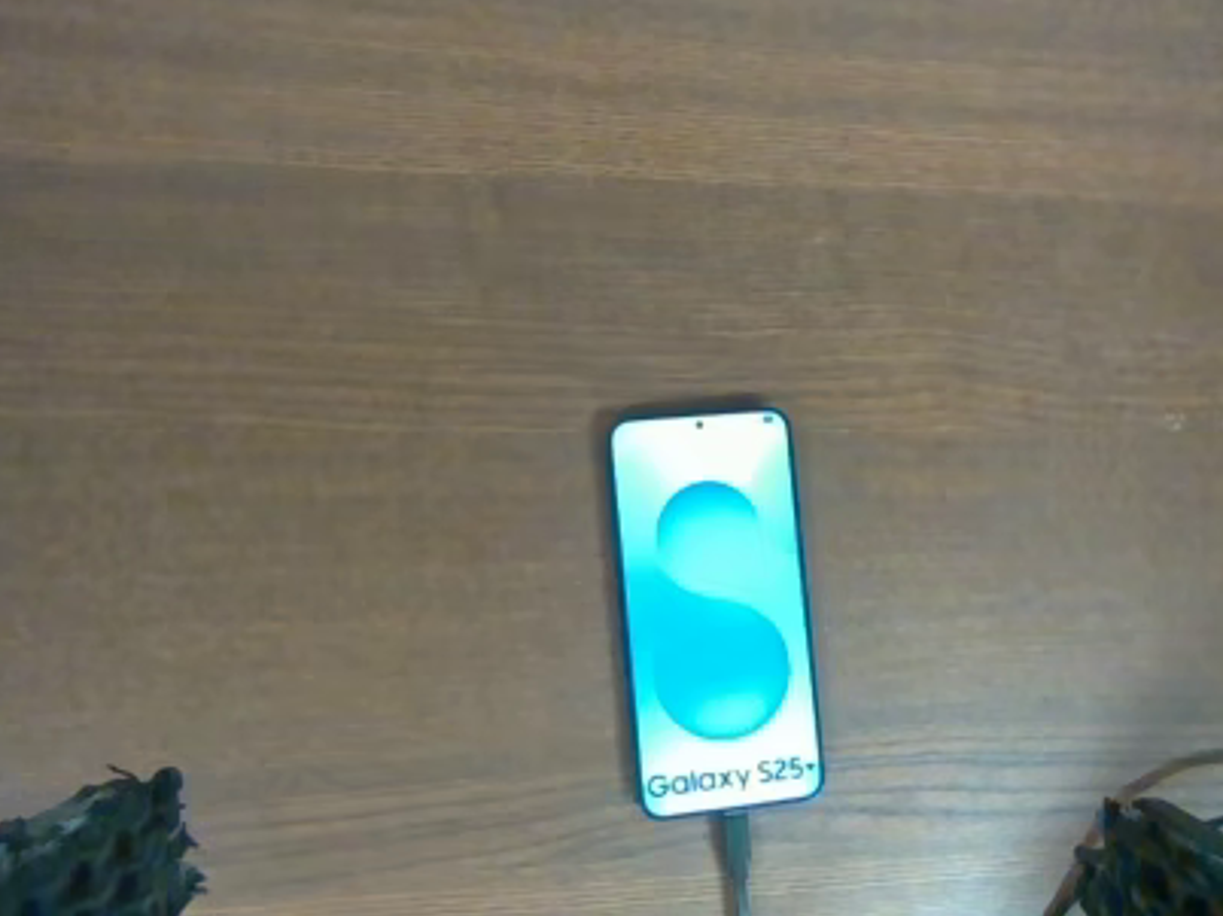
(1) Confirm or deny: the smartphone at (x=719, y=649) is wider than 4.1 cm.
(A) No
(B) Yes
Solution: B
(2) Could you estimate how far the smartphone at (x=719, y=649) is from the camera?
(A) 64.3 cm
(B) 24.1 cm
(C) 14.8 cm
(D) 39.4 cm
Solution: D
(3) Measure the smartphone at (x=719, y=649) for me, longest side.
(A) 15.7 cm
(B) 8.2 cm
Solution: A
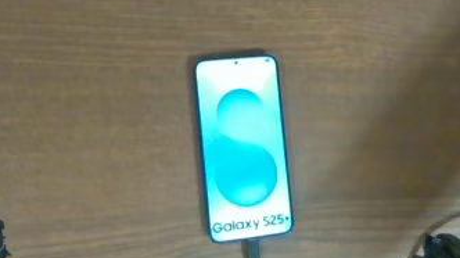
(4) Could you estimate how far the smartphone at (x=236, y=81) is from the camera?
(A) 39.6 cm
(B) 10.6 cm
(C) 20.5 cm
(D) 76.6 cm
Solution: A
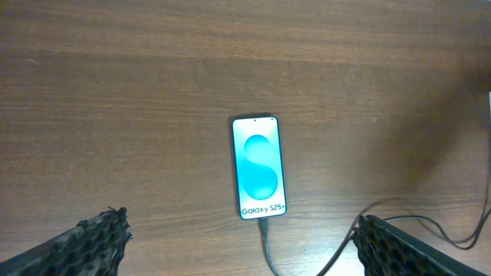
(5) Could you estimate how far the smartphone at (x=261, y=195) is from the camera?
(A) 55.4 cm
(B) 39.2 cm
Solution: B
